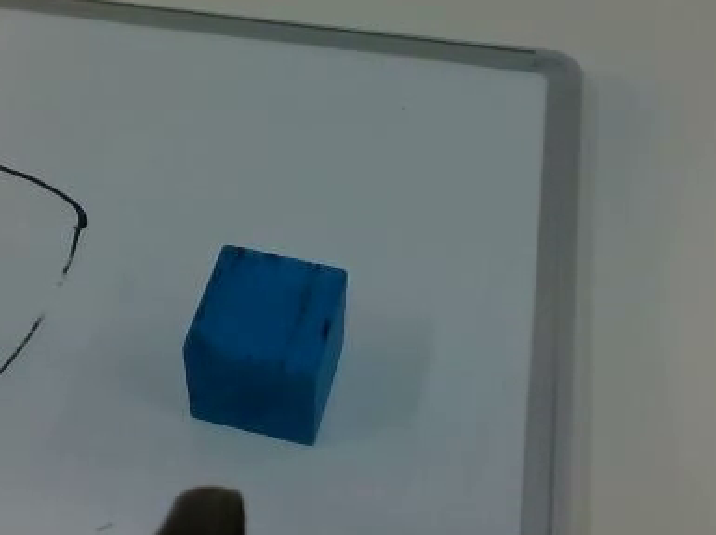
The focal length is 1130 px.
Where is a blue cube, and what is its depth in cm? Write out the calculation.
Pixel: (265, 346)
Edges: (242, 430), (285, 257)
Apparent size = √((285 − 242)² + (430 − 257)²) = 178 px
Physical size ≈ 6.7 cm
Distance from the camera = focal length × physical size / apparent size = 1130 × 6.7 / 178 = 42.5 cm
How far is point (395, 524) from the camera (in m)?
0.402
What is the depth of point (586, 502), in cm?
40.9
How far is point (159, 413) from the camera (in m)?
0.433
